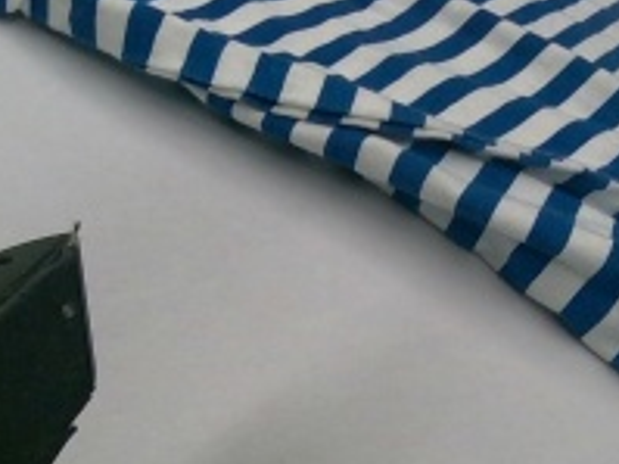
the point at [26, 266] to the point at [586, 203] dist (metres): 0.152
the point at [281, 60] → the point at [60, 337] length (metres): 0.120
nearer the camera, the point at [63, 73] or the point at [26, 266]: point at [26, 266]
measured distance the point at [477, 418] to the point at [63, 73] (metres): 0.149
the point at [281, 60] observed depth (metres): 0.186
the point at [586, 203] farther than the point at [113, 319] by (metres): 0.034
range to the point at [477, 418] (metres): 0.150
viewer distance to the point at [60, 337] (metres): 0.084
